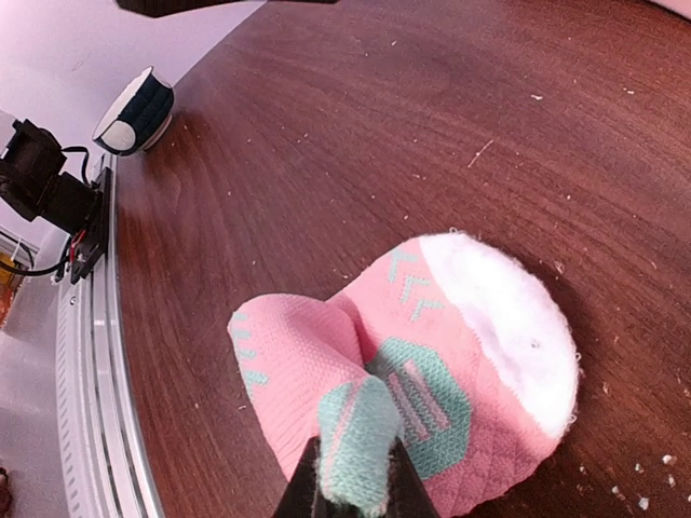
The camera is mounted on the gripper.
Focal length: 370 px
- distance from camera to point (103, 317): 25.9 cm
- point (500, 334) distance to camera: 10.2 cm
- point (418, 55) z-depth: 20.6 cm
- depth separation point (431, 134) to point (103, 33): 23.3 cm
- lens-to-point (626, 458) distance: 7.7 cm
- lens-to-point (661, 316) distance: 8.9 cm
